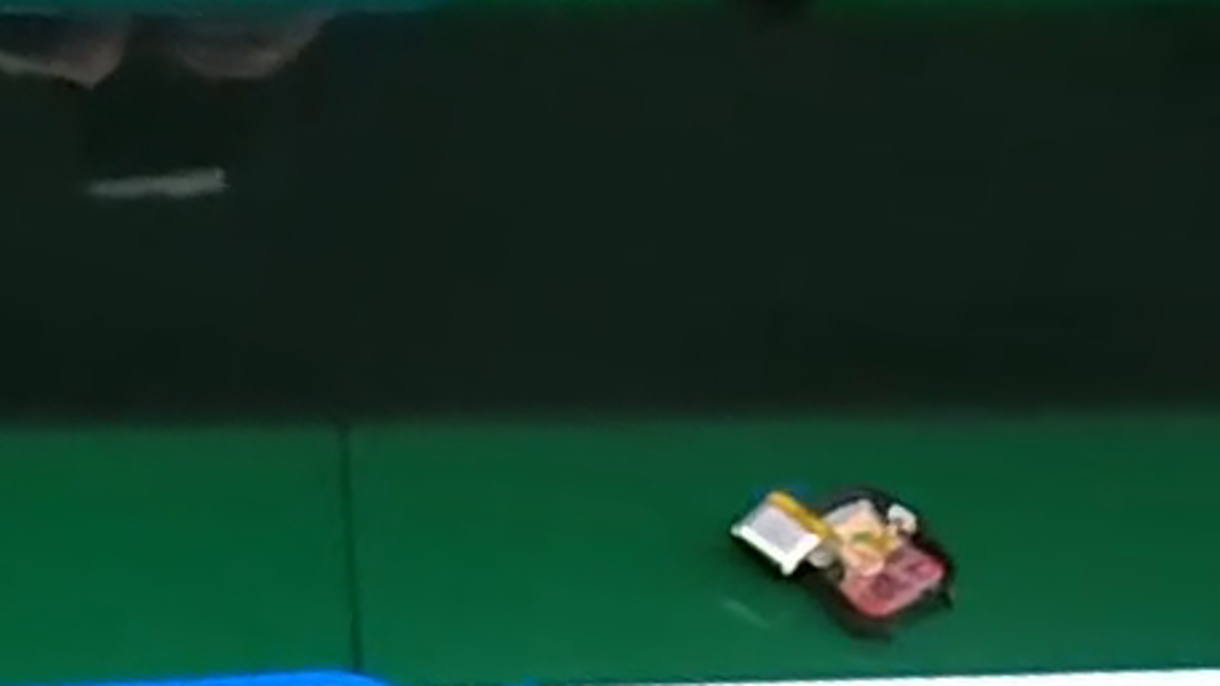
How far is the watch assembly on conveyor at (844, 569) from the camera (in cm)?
48.7
